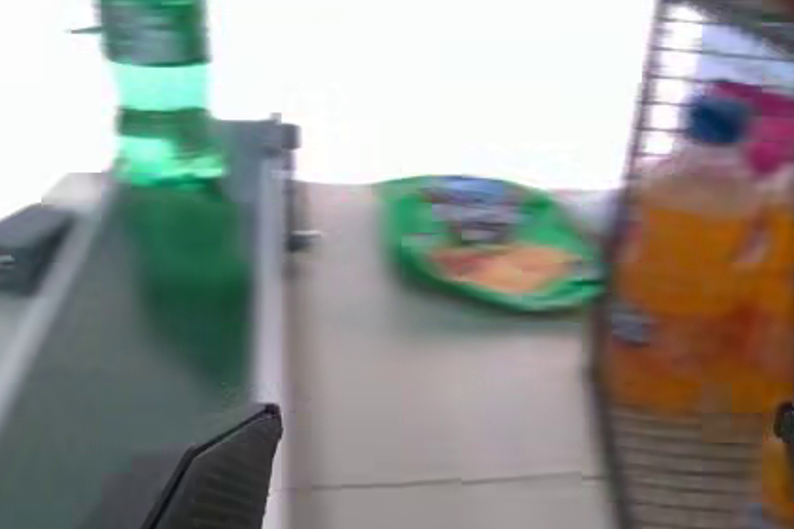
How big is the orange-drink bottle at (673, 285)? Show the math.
Real size ≈ 15.5 cm
Opposite edges: (648, 408), (714, 98)
Size in the image = sqrt((714 - 648)^2 + (408 - 98)^2) = 317 px
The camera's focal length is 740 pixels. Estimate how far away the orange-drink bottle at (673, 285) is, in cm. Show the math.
Distance from the camera = focal length * real size / size in the image = 740 * 15.5 / 317 = 36.2 cm
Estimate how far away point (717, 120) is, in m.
0.330
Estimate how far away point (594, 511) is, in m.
0.333
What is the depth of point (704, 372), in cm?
37.7
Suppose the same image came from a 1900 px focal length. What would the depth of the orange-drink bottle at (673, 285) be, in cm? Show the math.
Distance from the camera = focal length * real size / size in the image = 1900 * 15.5 / 317 = 92.9 cm
